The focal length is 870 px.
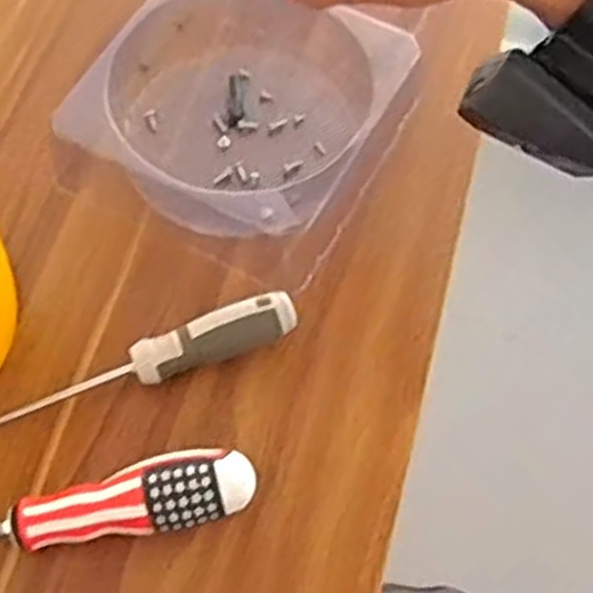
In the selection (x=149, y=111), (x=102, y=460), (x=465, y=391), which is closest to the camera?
(x=102, y=460)

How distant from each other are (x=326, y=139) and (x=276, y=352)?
14.6 cm

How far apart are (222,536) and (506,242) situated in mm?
343

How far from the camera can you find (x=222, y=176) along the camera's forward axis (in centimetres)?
51.5

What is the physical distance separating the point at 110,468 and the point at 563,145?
262 millimetres

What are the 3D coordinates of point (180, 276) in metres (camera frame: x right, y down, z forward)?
(-0.065, -0.011, 0.484)

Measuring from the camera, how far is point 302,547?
16.44 inches

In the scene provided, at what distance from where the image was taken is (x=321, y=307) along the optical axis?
1.577 feet

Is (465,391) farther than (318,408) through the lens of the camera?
Yes

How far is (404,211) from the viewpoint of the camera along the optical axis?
1.676ft

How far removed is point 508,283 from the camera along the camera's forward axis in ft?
2.192

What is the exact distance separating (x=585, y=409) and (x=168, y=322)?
35.6cm

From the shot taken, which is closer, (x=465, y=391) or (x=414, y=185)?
(x=414, y=185)

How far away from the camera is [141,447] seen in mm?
440

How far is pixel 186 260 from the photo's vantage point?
488 millimetres

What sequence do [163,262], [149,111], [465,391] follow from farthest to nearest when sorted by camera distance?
1. [465,391]
2. [149,111]
3. [163,262]

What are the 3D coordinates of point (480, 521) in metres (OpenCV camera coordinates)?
(0.148, 0.181, 0.700)

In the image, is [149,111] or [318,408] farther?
[149,111]

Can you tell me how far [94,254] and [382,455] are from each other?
19.7 centimetres

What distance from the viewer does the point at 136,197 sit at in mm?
508

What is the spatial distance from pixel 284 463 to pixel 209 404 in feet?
0.167

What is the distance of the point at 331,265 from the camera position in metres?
0.492

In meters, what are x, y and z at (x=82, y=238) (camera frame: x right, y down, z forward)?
(-0.123, -0.033, 0.499)
